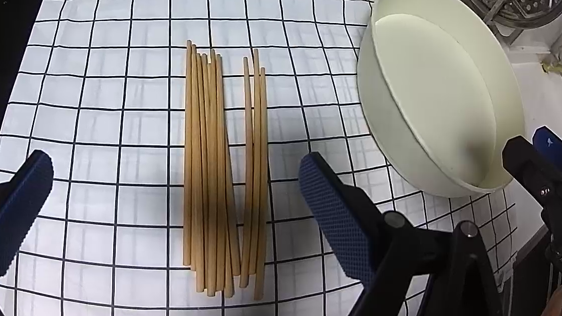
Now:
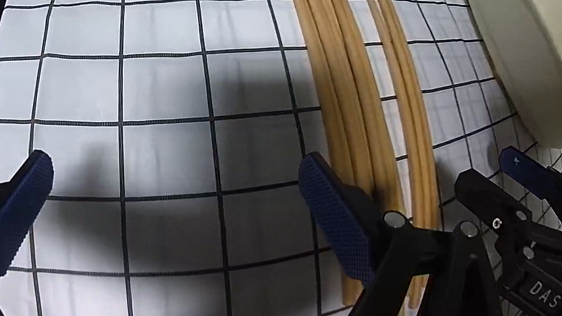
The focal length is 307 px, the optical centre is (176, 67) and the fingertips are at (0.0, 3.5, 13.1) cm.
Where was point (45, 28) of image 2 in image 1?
[40, 88]
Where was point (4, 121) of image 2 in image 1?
[16, 136]
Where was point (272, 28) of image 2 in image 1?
[166, 98]
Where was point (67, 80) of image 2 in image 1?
[49, 119]
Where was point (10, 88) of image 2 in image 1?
[19, 119]
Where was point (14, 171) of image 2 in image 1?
[15, 171]
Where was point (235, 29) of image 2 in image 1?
[144, 97]
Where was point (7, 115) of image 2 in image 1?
[17, 133]
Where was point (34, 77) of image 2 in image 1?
[32, 116]
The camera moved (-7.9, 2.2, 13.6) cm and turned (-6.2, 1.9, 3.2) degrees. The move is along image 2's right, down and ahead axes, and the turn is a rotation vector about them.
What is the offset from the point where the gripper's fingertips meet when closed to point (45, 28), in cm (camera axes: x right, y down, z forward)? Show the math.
Match in image 1: (40, 88)
Lens distortion: too large to triangulate
Estimated depth ~ 17.5 cm
Right of the camera ~ -8.0 cm
Down from the camera ~ -2.4 cm
From the fingertips = (right, down, depth) - fingertips = (-8.0, -2.4, 17.5) - (0.0, 3.5, 13.1) = (-8.0, -5.9, 4.4) cm
Would the fingertips close on that exact spot? no
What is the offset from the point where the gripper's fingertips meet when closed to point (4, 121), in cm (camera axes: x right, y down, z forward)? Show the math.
Match in image 1: (16, 136)
Lens distortion: too large to triangulate
Estimated depth ~ 14.7 cm
Right of the camera ~ -9.4 cm
Down from the camera ~ 3.0 cm
From the fingertips = (right, down, depth) - fingertips = (-9.4, 3.0, 14.7) - (0.0, 3.5, 13.1) = (-9.4, -0.5, 1.6) cm
Would the fingertips close on that exact spot? no
